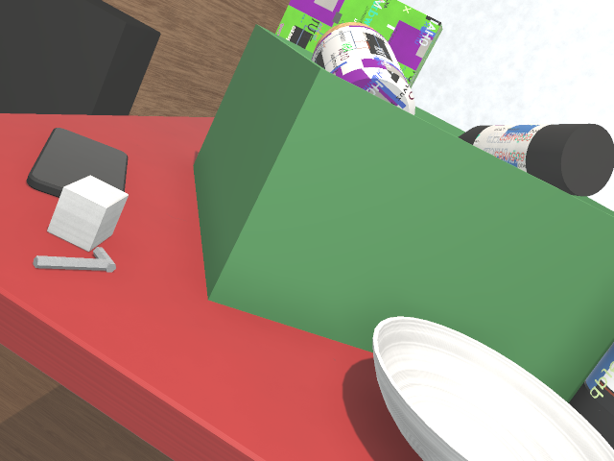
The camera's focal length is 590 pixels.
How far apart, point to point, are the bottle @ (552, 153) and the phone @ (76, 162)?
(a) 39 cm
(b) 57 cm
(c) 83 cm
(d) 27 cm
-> (a)
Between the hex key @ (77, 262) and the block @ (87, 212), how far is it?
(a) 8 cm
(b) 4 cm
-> (b)
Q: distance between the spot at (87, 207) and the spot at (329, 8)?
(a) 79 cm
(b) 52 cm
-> (b)
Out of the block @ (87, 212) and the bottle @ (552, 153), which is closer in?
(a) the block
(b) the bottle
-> (a)
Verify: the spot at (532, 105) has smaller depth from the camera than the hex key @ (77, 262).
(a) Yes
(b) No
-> (b)
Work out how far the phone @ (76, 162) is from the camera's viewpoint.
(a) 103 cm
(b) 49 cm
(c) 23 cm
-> (b)
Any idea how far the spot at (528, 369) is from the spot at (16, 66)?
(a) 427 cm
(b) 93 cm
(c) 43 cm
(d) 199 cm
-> (d)
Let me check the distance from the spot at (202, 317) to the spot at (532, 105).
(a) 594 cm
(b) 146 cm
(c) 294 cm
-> (c)
